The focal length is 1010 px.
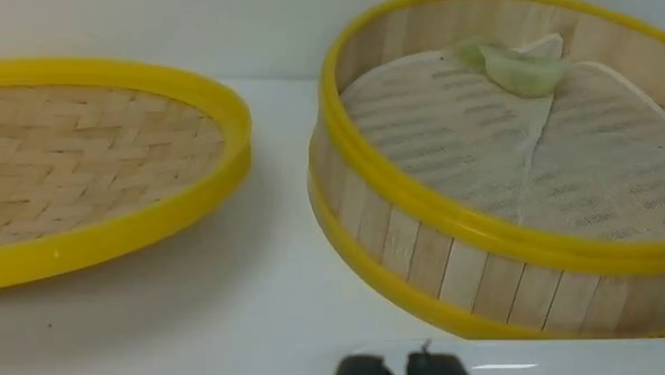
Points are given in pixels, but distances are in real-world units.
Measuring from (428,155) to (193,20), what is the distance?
18.2 centimetres

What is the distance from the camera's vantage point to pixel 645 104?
652 mm

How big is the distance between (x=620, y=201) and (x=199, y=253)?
0.781ft

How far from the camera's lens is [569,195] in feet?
1.86

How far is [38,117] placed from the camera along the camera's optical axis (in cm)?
59.2

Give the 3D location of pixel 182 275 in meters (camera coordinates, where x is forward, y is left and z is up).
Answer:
(0.519, 0.076, -0.045)

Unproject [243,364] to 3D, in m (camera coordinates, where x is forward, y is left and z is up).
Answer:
(0.478, 0.041, -0.083)

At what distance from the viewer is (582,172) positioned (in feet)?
1.93

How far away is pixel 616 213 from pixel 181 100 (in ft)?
0.83

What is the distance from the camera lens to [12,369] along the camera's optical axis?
0.46 m

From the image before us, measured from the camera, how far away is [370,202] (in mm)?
509

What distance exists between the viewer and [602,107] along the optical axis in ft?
2.13

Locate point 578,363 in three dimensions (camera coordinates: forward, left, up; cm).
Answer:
(48.6, -11.9, -8.5)

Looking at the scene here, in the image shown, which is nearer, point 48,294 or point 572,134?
point 48,294

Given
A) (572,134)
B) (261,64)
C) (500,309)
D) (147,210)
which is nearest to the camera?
(147,210)

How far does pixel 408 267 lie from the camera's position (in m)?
0.51

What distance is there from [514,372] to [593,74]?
27.0 centimetres

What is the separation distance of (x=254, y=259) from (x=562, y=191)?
17.9 centimetres

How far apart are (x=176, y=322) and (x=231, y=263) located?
0.170 feet

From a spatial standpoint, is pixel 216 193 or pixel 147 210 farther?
pixel 216 193

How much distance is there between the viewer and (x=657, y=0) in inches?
28.01

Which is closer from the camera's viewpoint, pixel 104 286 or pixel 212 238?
pixel 104 286

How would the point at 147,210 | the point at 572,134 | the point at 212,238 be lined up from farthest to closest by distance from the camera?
the point at 572,134, the point at 212,238, the point at 147,210
